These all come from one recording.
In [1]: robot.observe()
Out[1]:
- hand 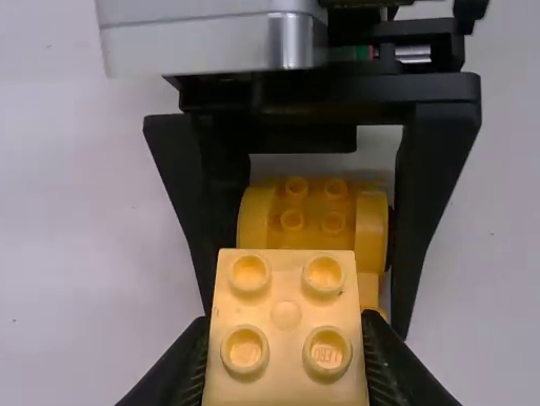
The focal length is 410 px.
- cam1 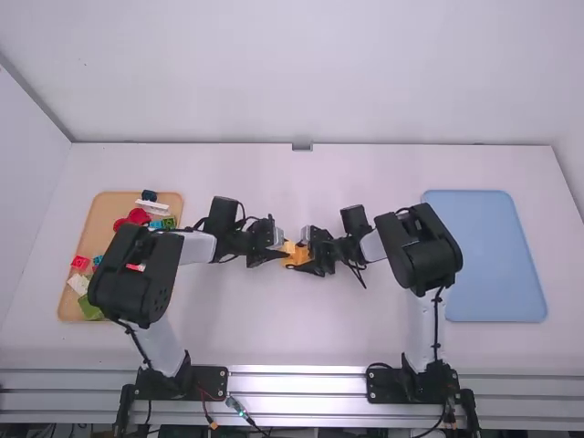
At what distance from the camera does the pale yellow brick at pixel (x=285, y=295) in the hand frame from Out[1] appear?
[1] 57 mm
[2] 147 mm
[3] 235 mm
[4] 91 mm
[4] 91 mm
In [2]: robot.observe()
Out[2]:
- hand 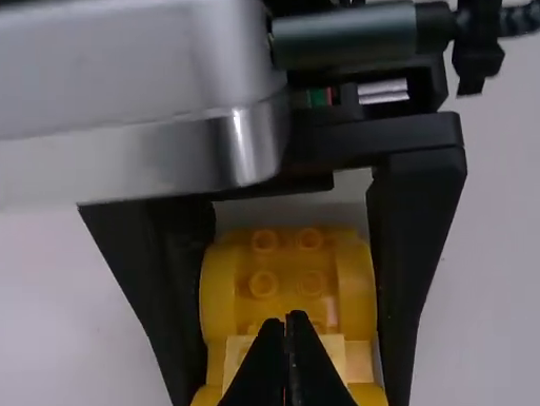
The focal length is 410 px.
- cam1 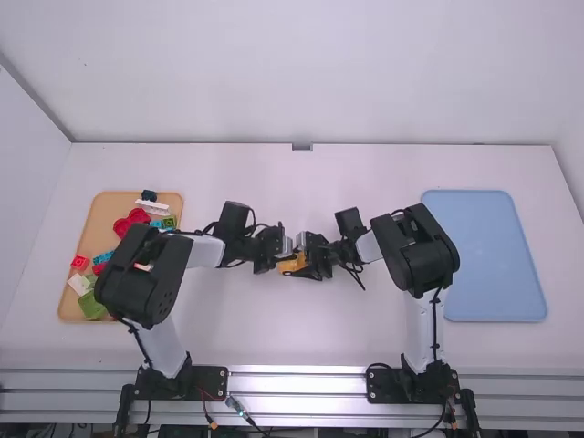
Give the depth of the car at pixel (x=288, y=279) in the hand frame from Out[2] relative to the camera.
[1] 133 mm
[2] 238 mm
[1] 133 mm
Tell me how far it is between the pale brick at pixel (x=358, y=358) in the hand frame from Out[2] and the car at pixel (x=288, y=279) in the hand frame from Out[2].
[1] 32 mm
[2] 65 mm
[1] 32 mm
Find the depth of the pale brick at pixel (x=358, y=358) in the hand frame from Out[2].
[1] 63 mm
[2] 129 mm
[2] 129 mm
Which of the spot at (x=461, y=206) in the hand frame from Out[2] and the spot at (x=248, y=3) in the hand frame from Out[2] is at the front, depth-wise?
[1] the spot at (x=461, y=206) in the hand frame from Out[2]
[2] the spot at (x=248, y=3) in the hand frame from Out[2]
[2] the spot at (x=248, y=3) in the hand frame from Out[2]
